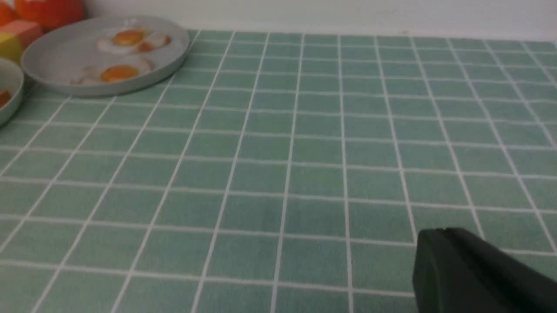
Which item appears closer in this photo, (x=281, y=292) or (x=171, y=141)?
(x=281, y=292)

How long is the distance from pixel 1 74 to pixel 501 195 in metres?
0.526

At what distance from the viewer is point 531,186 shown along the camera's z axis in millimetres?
324

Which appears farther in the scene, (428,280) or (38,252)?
(38,252)

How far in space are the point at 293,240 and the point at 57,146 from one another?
250 mm

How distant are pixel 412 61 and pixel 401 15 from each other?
0.271 ft

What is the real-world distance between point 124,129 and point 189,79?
0.109 m

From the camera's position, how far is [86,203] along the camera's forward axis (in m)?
0.319

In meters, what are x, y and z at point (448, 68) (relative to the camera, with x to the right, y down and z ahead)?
(0.195, -0.114, 0.476)

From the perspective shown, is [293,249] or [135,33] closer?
[293,249]

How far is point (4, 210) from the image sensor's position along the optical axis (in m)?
0.315

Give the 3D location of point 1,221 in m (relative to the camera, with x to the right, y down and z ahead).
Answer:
(-0.220, 0.045, 0.305)

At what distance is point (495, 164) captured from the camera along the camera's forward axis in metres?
0.346

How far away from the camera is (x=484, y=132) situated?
38.0 cm

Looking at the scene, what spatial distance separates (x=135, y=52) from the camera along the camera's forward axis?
500 mm

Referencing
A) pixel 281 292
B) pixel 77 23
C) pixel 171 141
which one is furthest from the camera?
pixel 77 23

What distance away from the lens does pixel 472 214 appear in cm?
30.2

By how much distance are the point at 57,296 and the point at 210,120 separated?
21.0 centimetres

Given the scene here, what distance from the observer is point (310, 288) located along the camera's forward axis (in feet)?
0.843

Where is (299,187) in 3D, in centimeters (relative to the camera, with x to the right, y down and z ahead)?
(1.0, 2.0, 32.8)

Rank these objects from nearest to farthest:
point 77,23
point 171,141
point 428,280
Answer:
point 428,280
point 171,141
point 77,23

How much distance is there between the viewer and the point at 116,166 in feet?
1.158

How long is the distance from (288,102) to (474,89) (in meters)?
0.206
